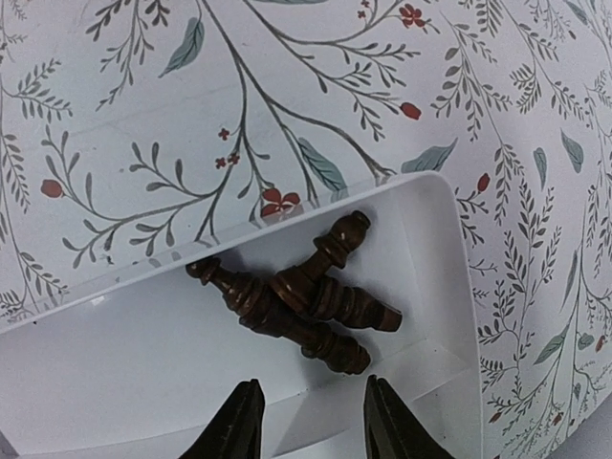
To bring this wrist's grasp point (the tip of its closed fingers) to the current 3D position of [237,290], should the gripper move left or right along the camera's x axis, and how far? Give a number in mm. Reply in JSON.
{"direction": "left", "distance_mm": 25}

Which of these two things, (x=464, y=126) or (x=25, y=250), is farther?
(x=464, y=126)

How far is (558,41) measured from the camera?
0.143 meters

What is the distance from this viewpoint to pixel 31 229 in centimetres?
10.1

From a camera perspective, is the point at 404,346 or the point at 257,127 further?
the point at 404,346

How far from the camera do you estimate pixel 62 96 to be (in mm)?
98

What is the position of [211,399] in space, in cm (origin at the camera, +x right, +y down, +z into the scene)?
(-4.1, 7.4, 12.3)

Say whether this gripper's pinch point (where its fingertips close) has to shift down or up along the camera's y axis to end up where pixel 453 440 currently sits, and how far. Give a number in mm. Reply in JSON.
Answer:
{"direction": "down", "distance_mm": 64}

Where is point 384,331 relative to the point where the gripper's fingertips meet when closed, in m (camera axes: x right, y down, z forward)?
(0.029, -0.011, 0.028)

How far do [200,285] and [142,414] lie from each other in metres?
0.071

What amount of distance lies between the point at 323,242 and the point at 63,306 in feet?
0.364

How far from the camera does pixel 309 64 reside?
0.383ft

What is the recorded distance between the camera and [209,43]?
108 mm

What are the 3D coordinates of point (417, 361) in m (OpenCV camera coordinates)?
(0.048, 0.058, 0.128)

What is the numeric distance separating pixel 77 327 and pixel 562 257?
0.854ft

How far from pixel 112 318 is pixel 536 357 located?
240 millimetres

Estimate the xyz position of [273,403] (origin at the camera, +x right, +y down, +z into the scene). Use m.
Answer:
(-0.015, 0.077, 0.129)

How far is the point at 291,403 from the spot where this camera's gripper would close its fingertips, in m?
0.044

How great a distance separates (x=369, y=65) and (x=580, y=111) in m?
0.157

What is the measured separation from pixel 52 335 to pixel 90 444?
6.3 cm

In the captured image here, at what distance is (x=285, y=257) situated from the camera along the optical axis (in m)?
0.122

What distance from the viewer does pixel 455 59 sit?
0.424ft

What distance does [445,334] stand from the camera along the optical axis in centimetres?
12.4

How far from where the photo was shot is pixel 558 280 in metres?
0.161
